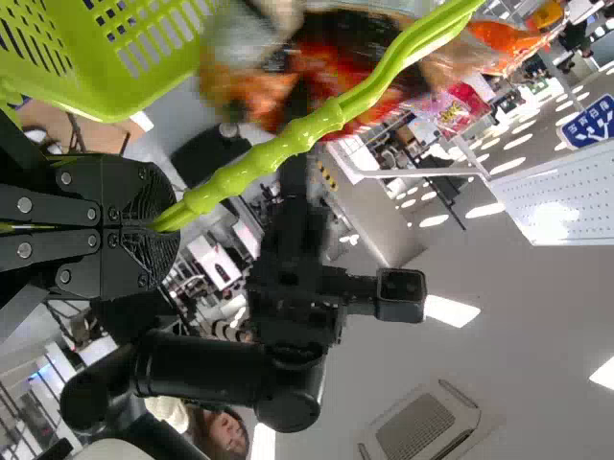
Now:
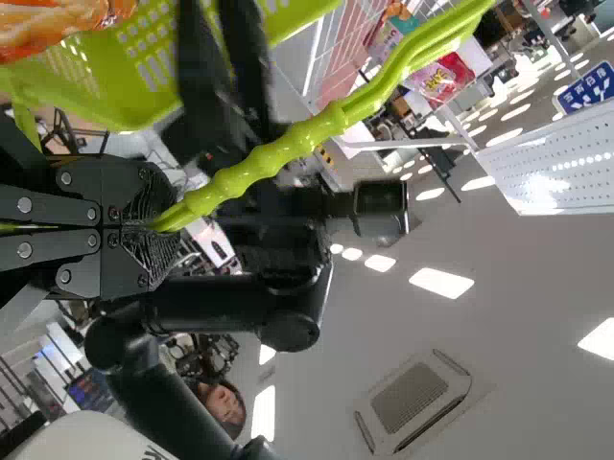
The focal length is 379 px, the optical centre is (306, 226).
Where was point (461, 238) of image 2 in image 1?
[467, 265]
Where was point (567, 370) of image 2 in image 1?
[580, 405]
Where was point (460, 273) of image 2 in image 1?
[466, 301]
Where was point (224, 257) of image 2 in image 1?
[227, 280]
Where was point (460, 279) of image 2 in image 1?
[465, 307]
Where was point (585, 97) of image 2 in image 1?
[589, 128]
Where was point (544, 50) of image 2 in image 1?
[545, 82]
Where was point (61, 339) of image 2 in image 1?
[59, 360]
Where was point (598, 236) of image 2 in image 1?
[605, 266]
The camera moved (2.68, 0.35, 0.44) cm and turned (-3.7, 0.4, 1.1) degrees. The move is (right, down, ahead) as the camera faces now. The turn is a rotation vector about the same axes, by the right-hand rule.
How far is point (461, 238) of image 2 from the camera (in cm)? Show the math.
Match in image 1: (467, 265)
Lens distortion: small
Corrected for the turn = (467, 265) rotated by (3.7, -0.4, -1.1) degrees = (464, 237)
Shift in x = 464 - 461 = 3 px, too small to triangulate
Estimated depth ≈ 447.4 cm
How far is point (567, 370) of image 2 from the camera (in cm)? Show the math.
Match in image 1: (580, 405)
Lens distortion: small
Corrected for the turn = (580, 405) rotated by (3.7, -0.4, -1.1) degrees = (572, 370)
Shift in x = 572 - 567 = 5 px, too small to triangulate
Estimated depth ≈ 200.5 cm
